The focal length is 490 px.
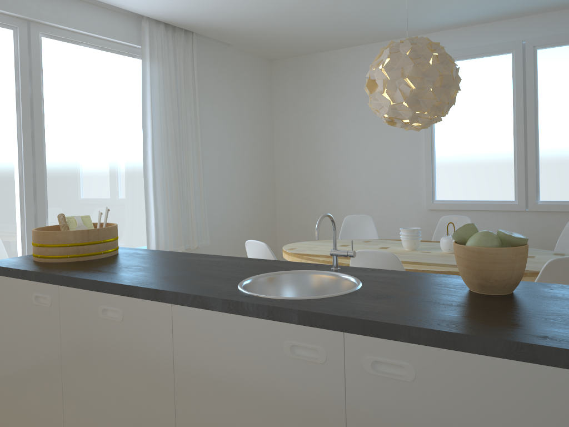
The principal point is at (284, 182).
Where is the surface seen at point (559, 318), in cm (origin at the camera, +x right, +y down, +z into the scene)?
(65, 32, 117)

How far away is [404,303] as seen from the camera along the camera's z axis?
4.38 ft

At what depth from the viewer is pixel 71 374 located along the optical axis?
1852 millimetres

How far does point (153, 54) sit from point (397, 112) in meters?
2.33

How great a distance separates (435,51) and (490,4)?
1.43 meters

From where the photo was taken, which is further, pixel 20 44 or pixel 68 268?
pixel 20 44

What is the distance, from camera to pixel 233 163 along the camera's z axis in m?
5.40

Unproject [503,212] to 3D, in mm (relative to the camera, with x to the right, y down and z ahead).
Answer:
(2104, 290, 4720)

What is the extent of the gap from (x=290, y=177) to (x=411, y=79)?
3.02 meters

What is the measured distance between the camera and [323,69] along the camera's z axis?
225 inches

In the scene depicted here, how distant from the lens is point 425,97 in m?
3.15

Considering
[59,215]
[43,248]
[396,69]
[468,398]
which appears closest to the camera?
[468,398]

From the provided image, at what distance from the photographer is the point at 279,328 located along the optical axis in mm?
1341

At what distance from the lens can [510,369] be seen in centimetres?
103

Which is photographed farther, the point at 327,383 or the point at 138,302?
the point at 138,302

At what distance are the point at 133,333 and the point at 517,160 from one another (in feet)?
13.3

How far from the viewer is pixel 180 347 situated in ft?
5.06

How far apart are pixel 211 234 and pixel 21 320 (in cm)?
309

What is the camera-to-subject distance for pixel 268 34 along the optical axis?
4925 millimetres

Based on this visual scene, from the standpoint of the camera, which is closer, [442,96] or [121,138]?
[442,96]

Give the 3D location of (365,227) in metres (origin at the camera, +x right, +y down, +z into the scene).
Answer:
(0.76, 0.42, 4.63)

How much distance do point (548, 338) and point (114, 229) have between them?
1884 mm

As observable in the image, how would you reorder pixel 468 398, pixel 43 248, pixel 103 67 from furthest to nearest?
1. pixel 103 67
2. pixel 43 248
3. pixel 468 398
